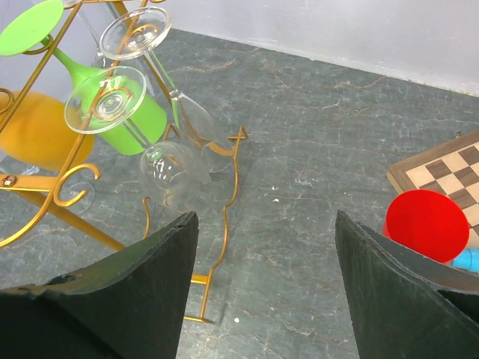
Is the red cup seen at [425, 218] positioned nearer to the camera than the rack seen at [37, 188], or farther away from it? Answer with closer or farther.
Farther
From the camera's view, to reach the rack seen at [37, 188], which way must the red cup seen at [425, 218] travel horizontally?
Left
